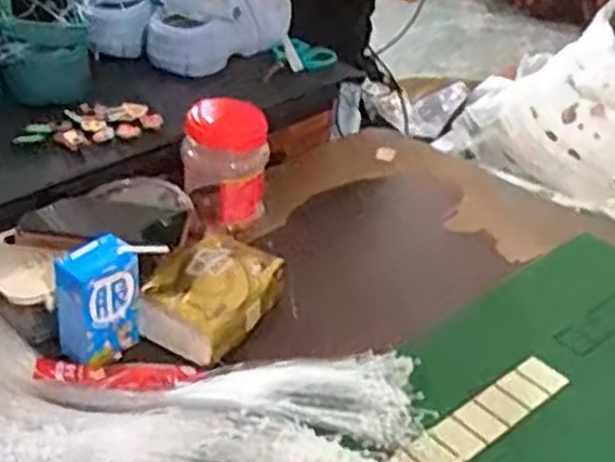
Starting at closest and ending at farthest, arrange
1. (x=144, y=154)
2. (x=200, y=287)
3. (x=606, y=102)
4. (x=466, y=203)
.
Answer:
1. (x=200, y=287)
2. (x=144, y=154)
3. (x=466, y=203)
4. (x=606, y=102)

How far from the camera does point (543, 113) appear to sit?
115.5 cm

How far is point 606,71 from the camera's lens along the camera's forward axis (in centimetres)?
120.1

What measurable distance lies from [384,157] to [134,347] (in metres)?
0.481

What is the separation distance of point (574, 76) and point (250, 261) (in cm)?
64.5

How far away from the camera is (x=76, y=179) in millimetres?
806

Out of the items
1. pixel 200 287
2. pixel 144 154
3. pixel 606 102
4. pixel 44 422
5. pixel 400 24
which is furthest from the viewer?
pixel 400 24

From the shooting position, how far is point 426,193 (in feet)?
3.666

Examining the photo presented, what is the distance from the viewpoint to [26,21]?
83.9cm

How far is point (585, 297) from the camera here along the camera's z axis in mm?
869

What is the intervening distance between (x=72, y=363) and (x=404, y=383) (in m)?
0.296

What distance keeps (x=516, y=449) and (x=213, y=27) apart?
23.09 inches

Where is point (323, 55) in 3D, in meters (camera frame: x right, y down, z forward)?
(0.019, -0.236, 1.078)

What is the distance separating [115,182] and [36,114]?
6.07 inches

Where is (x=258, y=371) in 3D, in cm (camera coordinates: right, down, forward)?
(-4.4, 12.3, 69.8)

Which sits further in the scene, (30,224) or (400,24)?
(400,24)

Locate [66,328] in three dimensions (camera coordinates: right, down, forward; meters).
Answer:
(-0.212, 0.087, 0.676)

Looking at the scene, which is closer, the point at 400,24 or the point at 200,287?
the point at 200,287

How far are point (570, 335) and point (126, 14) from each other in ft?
2.080

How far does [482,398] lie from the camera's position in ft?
2.412

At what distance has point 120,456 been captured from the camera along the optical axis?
23.77 inches

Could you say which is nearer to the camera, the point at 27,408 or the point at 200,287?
the point at 27,408

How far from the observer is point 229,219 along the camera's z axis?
871 millimetres
